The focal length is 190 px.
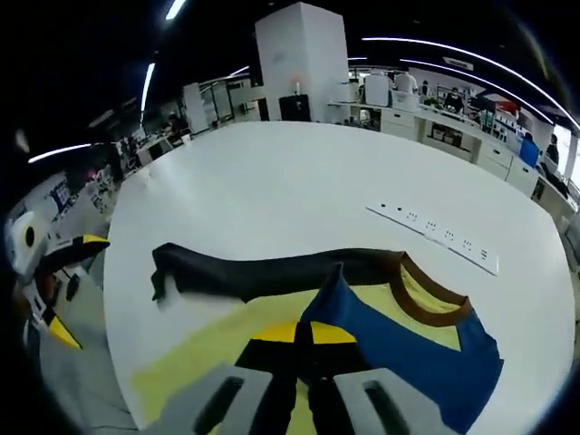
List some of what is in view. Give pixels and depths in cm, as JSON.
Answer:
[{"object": "brown ribbed collar", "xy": [426, 294], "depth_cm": 19.9}, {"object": "blue panel", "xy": [417, 349], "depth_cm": 14.9}]

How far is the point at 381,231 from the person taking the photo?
307 millimetres

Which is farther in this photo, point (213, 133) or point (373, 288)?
point (213, 133)

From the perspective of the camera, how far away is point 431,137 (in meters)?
2.98

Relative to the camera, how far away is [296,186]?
1.454ft

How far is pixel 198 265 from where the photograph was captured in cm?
24.7

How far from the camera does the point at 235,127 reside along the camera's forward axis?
127.4 centimetres

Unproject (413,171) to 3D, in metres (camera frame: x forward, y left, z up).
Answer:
(0.462, -0.329, 0.172)

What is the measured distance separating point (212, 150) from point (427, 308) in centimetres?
100.5

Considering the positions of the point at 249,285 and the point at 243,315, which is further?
the point at 249,285

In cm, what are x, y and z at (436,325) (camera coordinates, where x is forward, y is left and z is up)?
(17.1, -16.9, -11.7)

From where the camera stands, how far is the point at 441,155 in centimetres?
56.4

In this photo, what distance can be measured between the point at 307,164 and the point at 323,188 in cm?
14.6

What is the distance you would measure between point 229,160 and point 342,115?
2.27m

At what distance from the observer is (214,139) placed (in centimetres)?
107.0

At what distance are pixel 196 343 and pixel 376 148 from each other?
2.415ft

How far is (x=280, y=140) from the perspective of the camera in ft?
2.48

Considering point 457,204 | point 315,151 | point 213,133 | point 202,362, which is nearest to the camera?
point 202,362
